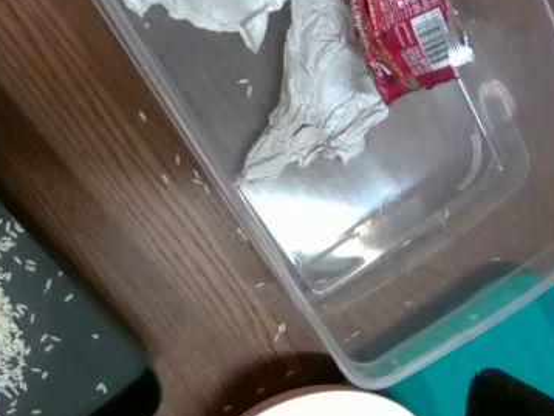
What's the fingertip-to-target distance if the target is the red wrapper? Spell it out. ten inches
